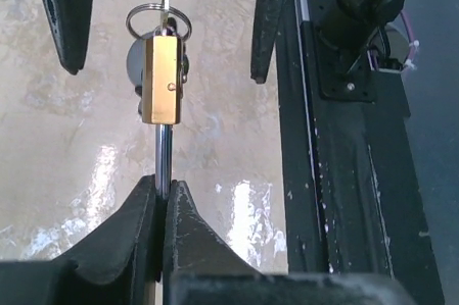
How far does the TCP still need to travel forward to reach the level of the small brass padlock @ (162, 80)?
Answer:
Around 10 mm to go.
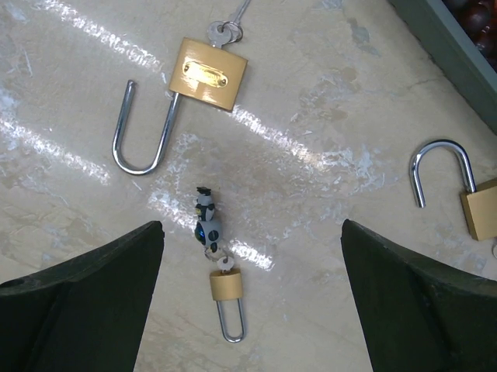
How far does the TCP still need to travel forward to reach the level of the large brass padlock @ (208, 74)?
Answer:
Around 154 mm to go.
